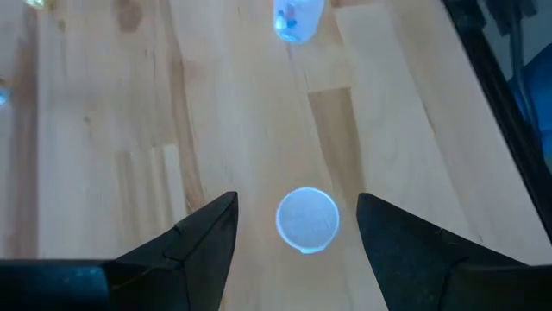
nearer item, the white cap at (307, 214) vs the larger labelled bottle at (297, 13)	white cap
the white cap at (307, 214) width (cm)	2.6
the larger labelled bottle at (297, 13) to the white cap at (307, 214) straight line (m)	0.136
